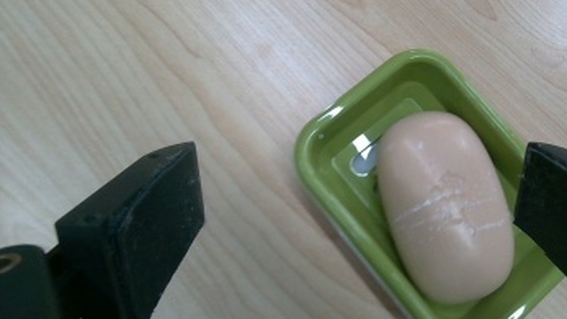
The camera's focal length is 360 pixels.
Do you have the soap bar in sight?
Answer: Yes.
